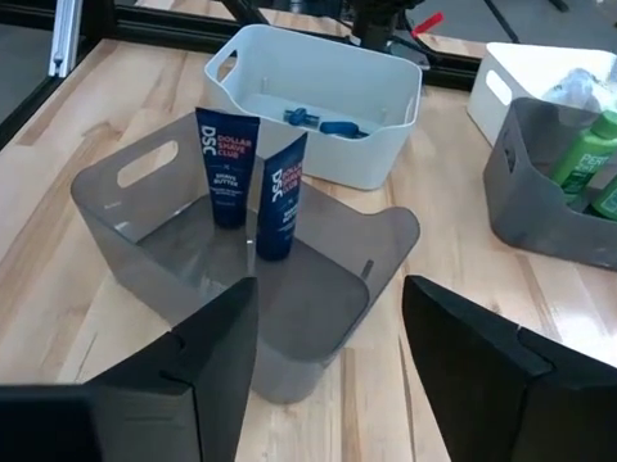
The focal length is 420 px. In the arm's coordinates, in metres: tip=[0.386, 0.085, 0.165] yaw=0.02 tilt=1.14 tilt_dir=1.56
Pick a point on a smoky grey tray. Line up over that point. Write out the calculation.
Smoky grey tray: pixel (234, 262)
Going straight down, the gripper lands: below the image
Gap right in the image ≈ -0.050 m
Gap up in the image ≈ 0.149 m
Image right, in the arm's axes = (cos(yaw), sin(yaw)) = (cos(0.02), sin(0.02)) = (1.000, 0.020)
Image up, in the arm's axes = (-sin(yaw), cos(yaw)) = (-0.020, 1.000)
Move = gap right * image right + gap up * image up = -0.050 * (1.000, 0.020) + 0.149 * (-0.020, 1.000) = (-0.053, 0.148) m
Goal = tip + move = (0.386, 0.085) + (-0.053, 0.148) = (0.333, 0.233) m
Distance to move = sqrt((-0.053)^2 + 0.148^2) = 0.157 m
Lined up before the move (within 0.02 m)? 0.157 >= 0.02, so no
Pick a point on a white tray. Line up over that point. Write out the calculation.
White tray: pixel (315, 95)
Going straight down, the gripper lands: below the image
Gap right in the image ≈ 0.017 m
Gap up in the image ≈ 0.385 m
Image right, in the arm's axes = (cos(yaw), sin(yaw)) = (cos(0.02), sin(0.02)) = (1.000, 0.020)
Image up, in the arm's axes = (-sin(yaw), cos(yaw)) = (-0.020, 1.000)
Move = gap right * image right + gap up * image up = 0.017 * (1.000, 0.020) + 0.385 * (-0.020, 1.000) = (0.009, 0.385) m
Goal = tip + move = (0.386, 0.085) + (0.009, 0.385) = (0.395, 0.470) m
Distance to move = sqrt(0.009^2 + 0.385^2) = 0.385 m
Lined up before the move (within 0.02 m)? 0.385 >= 0.02, so no
